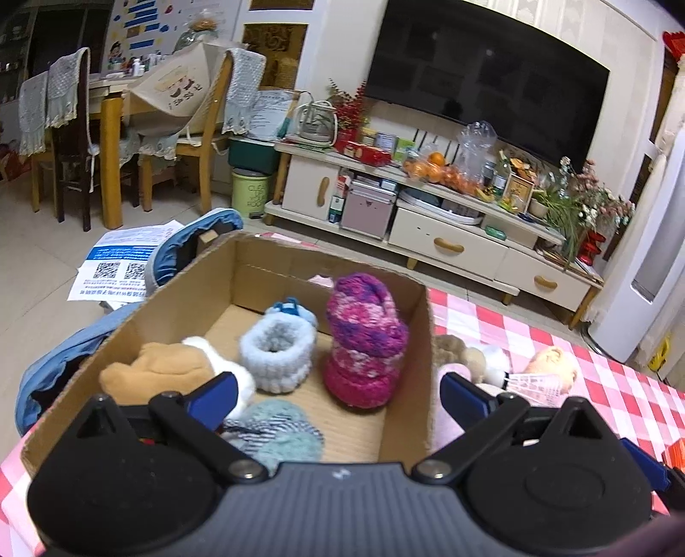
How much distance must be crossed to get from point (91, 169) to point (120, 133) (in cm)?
23.7

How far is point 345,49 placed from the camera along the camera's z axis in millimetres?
1234

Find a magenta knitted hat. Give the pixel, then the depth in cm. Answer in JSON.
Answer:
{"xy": [364, 338], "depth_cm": 25.3}

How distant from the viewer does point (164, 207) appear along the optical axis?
4.978 ft

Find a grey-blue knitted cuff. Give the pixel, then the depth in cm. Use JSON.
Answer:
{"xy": [276, 355], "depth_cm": 26.3}

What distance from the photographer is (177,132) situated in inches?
47.63

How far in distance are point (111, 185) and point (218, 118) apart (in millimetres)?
588

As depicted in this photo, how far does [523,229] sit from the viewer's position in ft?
4.09

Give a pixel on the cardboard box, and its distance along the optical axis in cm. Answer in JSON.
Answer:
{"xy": [410, 309], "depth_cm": 31.6}

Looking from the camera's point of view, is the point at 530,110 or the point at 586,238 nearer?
the point at 530,110

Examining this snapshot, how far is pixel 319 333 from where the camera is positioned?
0.36 meters

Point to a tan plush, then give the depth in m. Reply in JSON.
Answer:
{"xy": [158, 372], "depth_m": 0.161}

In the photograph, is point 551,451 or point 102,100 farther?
point 102,100

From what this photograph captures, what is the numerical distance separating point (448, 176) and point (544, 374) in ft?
3.68

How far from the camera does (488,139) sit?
1115 mm

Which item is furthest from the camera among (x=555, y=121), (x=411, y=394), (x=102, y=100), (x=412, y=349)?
(x=555, y=121)

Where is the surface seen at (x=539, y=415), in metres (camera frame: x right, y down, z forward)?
(0.061, 0.036, 0.080)

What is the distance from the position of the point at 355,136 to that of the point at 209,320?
53.36 inches

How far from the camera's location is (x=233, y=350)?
313 millimetres

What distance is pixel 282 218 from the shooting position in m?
1.59

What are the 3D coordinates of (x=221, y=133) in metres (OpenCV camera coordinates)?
(-0.582, -0.809, 1.320)

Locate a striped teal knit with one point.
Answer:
(278, 433)
